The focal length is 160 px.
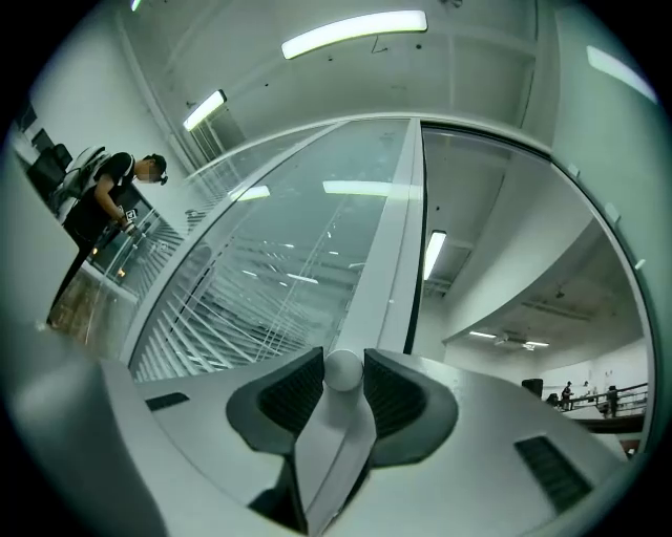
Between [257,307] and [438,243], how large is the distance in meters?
2.427

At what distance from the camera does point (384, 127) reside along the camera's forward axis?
22.21 inches

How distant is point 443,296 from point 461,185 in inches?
103.89

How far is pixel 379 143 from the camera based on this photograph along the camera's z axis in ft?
1.402

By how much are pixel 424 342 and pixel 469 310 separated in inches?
55.41

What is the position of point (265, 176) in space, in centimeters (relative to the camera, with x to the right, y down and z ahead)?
(-23.1, -29.3, 42.5)

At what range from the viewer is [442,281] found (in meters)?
3.291

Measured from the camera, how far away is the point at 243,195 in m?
0.376

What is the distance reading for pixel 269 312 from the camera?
0.181 m

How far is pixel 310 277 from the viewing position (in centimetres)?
19.4

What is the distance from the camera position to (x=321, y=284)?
18.3cm

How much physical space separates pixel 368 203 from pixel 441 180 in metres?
2.465

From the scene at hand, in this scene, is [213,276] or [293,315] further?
[213,276]

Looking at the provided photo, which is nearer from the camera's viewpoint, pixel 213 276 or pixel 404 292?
pixel 404 292

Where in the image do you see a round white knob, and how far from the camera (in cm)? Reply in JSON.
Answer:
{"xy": [343, 370], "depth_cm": 10.1}

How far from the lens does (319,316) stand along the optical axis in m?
0.162

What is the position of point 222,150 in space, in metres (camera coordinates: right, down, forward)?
(-2.262, -2.326, 2.199)

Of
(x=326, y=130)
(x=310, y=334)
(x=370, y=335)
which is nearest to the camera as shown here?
(x=370, y=335)
